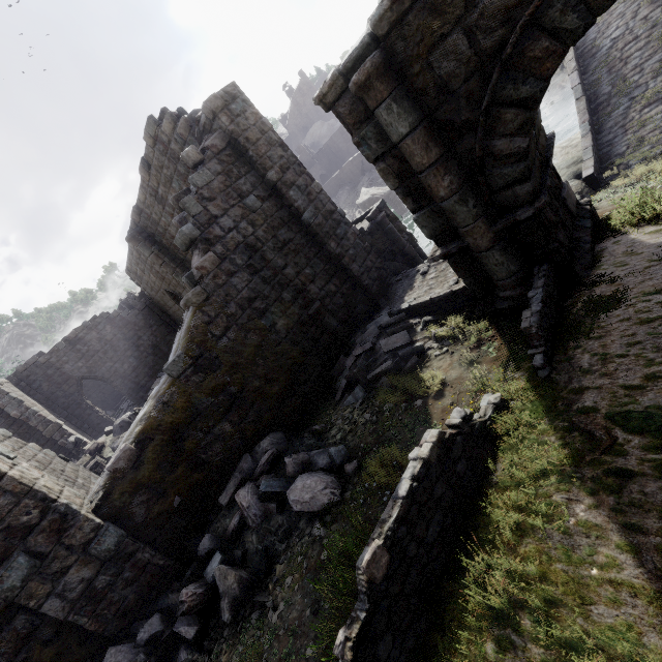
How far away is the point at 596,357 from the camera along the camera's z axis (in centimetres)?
443

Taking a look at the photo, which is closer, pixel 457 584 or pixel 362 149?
pixel 457 584

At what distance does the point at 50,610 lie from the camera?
17.5ft

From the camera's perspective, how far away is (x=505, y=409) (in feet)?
15.8

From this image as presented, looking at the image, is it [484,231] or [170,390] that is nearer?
[484,231]

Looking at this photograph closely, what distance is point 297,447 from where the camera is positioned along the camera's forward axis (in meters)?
7.52

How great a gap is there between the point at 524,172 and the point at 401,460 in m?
5.08

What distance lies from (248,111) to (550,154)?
296 inches

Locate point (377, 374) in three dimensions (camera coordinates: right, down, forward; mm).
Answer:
(1093, 1044, 7859)

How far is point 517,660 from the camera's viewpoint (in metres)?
2.65

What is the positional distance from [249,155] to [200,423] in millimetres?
7052

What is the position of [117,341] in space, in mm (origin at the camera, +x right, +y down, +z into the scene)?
(-15165, 771, 23500)

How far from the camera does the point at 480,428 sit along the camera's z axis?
4.49m

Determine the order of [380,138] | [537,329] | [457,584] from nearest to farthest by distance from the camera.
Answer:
[457,584], [537,329], [380,138]

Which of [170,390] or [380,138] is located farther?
[170,390]

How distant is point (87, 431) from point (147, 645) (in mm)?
20544

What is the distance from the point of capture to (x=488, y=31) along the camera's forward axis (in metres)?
4.40

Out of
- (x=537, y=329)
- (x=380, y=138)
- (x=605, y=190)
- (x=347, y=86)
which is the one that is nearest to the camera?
(x=537, y=329)

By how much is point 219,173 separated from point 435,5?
239 inches

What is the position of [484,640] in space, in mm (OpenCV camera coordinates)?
(1343, 2709, 2895)

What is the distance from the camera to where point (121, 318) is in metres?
23.9

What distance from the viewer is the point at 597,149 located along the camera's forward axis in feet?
39.1

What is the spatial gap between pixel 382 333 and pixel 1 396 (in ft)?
65.8
